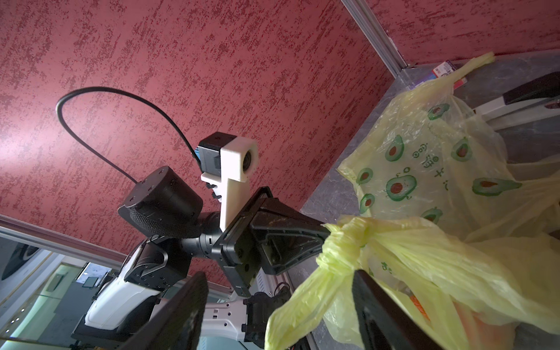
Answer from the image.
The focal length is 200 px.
- Depth reading at the knot located at (342, 243)? Round it. Answer in a sentence.
- The depth at the knot located at (342, 243) is 6 inches.
- Find the distance between point (164, 75) and point (320, 227). Round it. Answer in a sentence.
- The distance from point (164, 75) to point (320, 227) is 22 inches.
- What distance is point (74, 334) from the camera at? Round it. Answer in a sentence.
- The depth at point (74, 334) is 13 inches.
